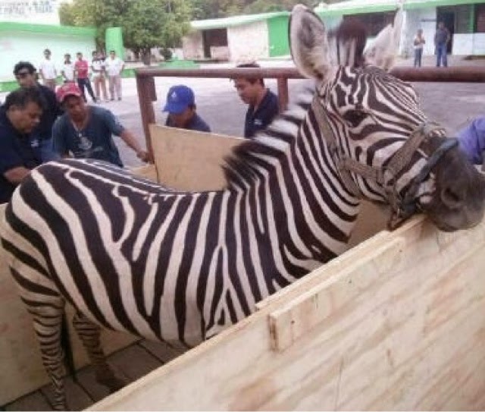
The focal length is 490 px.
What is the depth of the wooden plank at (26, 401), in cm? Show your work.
Edges: (1, 408), (51, 408)
Physical span ≈ 30.1 cm
Span in the image = 51 - 1 = 50 px
Distance = focal length * physical span / span in the image = 490 * 30.1 / 50 = 295.0 cm
